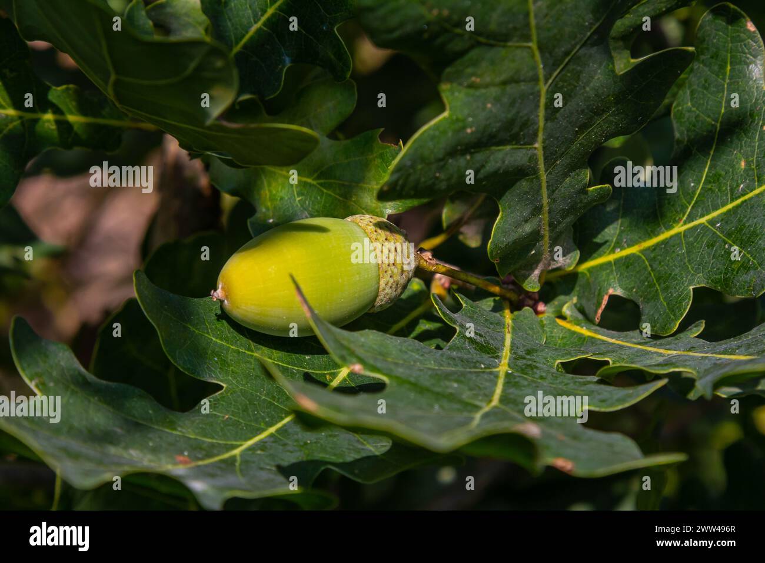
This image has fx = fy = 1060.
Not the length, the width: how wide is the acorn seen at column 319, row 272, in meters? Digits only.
0.015
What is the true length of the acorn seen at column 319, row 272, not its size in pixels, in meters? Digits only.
0.029
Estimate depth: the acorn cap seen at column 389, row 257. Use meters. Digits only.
0.154
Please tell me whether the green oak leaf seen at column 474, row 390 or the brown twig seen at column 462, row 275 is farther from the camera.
brown twig
